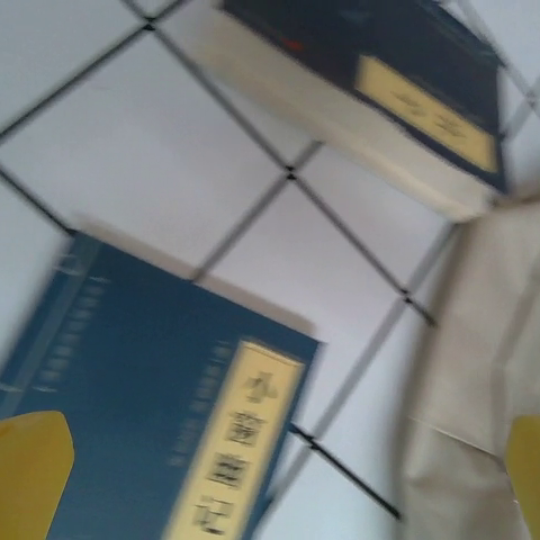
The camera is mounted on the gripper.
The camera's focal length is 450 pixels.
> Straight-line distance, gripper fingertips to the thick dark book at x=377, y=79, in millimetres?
202 mm
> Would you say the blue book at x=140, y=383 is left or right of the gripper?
Left
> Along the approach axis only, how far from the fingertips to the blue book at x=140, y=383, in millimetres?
76 mm
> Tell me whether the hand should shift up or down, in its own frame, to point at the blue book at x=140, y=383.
Down
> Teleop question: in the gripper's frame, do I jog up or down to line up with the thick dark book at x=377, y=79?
Up
